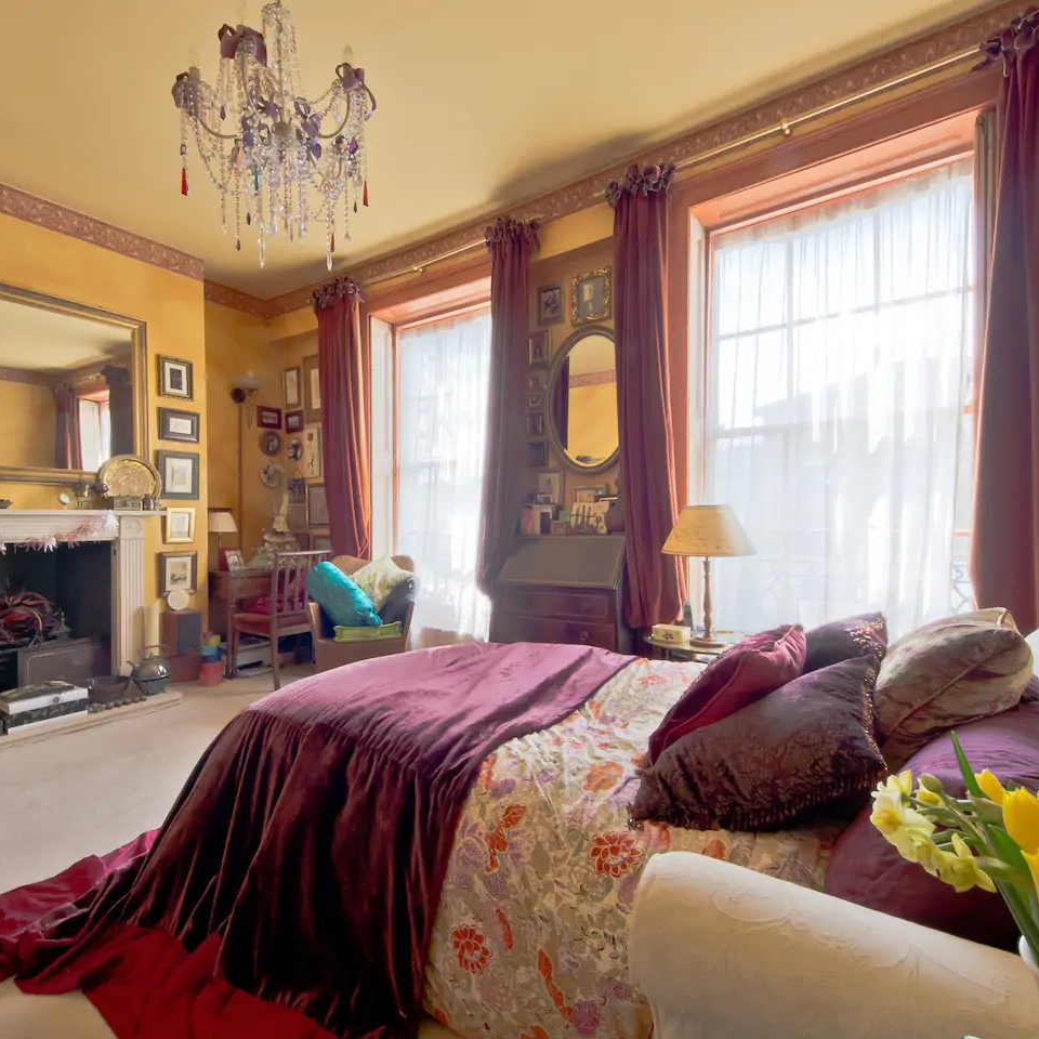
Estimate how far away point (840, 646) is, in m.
1.395
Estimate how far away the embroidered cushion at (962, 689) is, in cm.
109.5
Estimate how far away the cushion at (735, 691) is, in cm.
121.8
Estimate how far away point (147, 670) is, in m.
3.902
